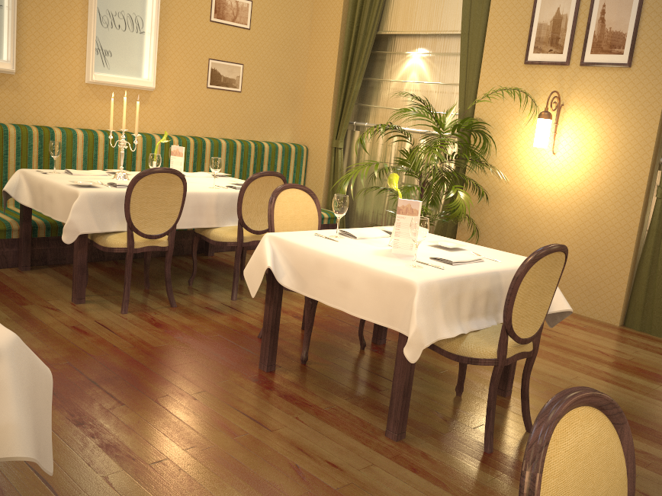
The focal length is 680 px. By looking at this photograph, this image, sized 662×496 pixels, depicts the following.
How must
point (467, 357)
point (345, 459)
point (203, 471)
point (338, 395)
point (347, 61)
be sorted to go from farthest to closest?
point (347, 61) > point (338, 395) > point (467, 357) > point (345, 459) > point (203, 471)

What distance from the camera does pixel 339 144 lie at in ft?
24.6

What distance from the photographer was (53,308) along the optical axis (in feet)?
14.1

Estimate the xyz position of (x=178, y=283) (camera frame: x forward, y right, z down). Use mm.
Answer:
(5208, -1168, 269)

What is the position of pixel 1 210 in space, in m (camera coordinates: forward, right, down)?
(5.44, -2.63, -0.30)

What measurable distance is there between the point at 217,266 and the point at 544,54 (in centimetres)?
332

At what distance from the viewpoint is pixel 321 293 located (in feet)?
10.6

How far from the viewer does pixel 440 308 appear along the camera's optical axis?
9.65ft

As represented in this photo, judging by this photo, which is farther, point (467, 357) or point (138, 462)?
point (467, 357)

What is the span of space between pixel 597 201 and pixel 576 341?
1.28 meters

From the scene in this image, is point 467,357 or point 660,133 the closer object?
point 467,357

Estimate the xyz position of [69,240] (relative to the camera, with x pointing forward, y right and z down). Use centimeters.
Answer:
(418, -161, -5)

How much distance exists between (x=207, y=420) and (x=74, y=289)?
6.13ft

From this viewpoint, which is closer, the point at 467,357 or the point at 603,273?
the point at 467,357

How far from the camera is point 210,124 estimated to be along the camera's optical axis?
702 cm

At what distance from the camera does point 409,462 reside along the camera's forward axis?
2848 mm

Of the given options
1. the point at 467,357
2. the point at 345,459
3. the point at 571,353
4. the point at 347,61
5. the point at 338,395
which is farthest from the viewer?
the point at 347,61

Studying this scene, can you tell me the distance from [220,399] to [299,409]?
1.25 ft

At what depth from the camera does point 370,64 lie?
7391mm

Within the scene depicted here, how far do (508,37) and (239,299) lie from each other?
3304mm

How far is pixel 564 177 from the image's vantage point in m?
5.63

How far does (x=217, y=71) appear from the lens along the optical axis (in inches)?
273

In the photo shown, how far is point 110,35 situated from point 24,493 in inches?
190
